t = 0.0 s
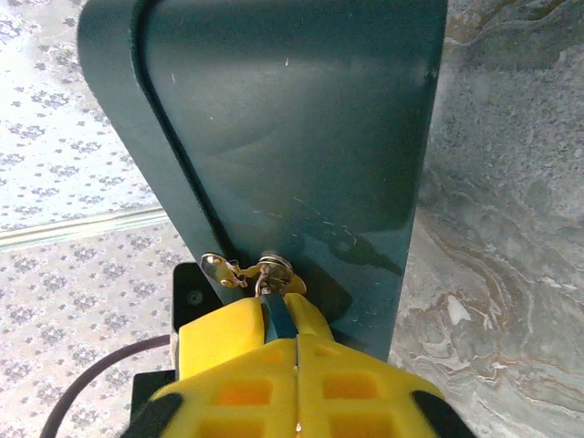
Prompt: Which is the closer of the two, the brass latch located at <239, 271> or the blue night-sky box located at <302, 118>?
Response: The blue night-sky box

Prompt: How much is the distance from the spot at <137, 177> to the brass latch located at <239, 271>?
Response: About 70.7 centimetres

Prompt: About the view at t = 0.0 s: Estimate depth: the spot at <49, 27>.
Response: About 40.8 centimetres

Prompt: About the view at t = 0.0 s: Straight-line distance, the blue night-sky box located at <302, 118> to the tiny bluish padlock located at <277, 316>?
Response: About 5.6 centimetres

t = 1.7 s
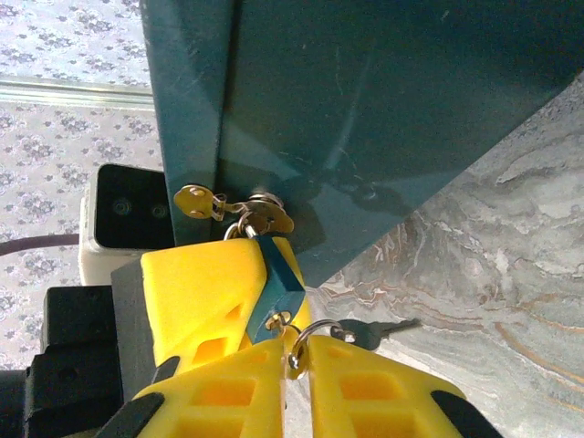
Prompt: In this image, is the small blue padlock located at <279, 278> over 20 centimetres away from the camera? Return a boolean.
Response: False

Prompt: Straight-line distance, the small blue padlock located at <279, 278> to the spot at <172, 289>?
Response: About 3.0 centimetres

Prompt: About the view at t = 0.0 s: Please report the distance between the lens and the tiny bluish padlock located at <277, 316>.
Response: About 10.0 centimetres

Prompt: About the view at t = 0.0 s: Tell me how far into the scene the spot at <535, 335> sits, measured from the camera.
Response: About 15.5 centimetres

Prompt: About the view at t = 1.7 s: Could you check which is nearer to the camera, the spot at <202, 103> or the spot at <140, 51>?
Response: The spot at <202, 103>

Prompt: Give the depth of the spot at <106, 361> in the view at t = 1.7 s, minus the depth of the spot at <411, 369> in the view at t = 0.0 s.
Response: -17.1 centimetres

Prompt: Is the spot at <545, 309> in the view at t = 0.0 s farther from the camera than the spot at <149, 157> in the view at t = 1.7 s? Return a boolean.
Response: False

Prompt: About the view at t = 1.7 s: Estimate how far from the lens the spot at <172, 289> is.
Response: About 10.0 centimetres

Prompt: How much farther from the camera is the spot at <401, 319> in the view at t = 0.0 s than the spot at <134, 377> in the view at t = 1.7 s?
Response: 18.5 centimetres

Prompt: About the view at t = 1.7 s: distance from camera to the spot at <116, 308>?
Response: About 12.7 centimetres

